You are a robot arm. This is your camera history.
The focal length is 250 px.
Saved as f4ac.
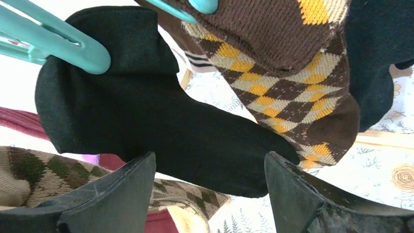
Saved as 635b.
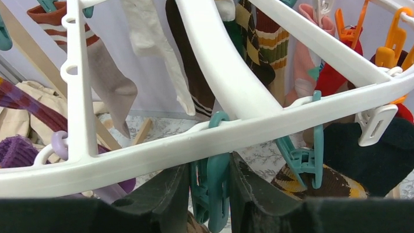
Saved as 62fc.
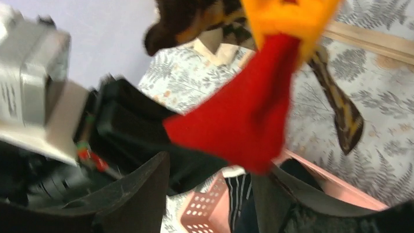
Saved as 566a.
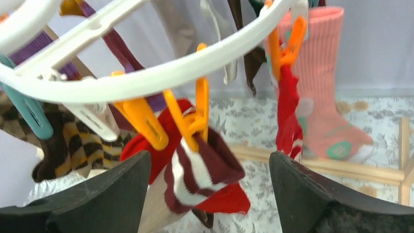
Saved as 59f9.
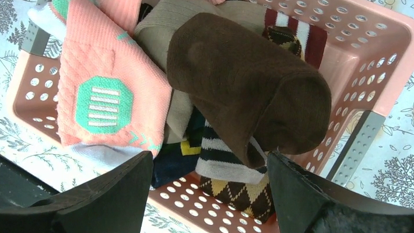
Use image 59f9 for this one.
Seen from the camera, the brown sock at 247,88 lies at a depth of 0.143 m.
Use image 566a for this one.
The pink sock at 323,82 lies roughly 0.239 m from the fingertips.
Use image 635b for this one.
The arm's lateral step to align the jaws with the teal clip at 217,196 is 0.004 m to the right.
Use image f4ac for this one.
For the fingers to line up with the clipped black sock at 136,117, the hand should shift 0.039 m to the left.
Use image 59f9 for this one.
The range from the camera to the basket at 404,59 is 0.167 m.
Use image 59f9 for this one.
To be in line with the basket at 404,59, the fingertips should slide 0.131 m to the right.
